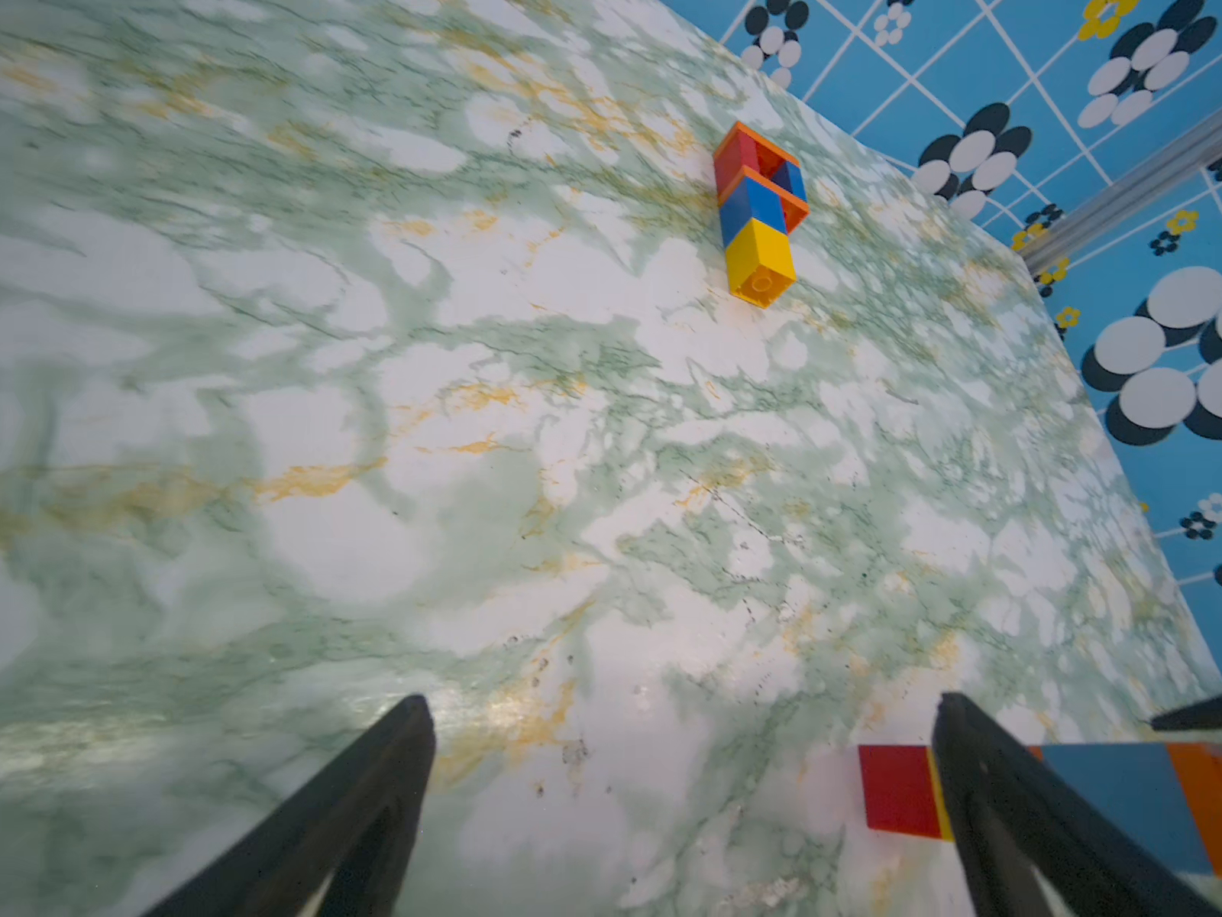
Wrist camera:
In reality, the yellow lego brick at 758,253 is 4.8 centimeters wide.
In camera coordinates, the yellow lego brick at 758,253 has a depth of 33.4 centimeters.
